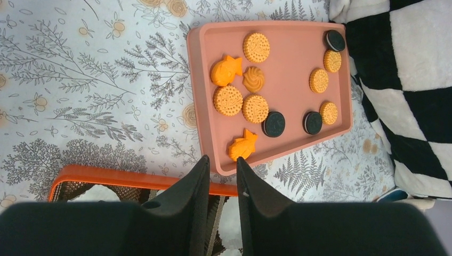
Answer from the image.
If the photo were rotated 90 degrees clockwise, which would be further right: the black cookie at (273, 125) or the fish-shaped cookie at (226, 69)?

the fish-shaped cookie

Scanning upward from the bottom edge of the image, which of the black cookie at (273, 125) or the fish-shaped cookie at (226, 69) do you hit first?

the black cookie

